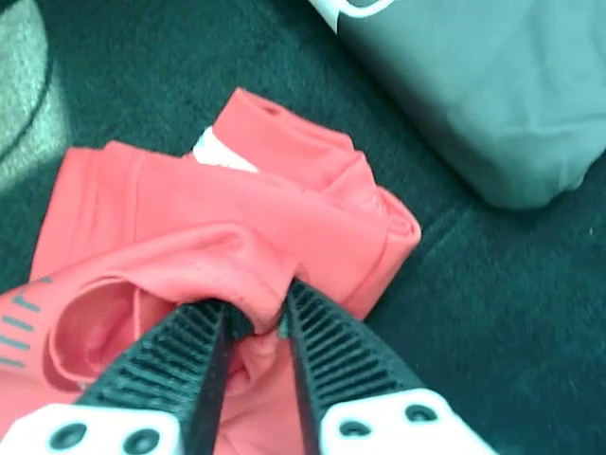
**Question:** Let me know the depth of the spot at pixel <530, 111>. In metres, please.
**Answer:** approx. 0.174 m

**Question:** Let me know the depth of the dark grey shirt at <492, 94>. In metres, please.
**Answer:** approx. 0.178 m

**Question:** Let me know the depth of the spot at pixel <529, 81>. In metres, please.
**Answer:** approx. 0.179 m

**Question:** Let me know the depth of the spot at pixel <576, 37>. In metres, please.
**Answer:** approx. 0.185 m

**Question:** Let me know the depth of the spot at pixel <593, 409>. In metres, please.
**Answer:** approx. 0.172 m

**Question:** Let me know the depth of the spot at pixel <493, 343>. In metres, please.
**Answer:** approx. 0.181 m

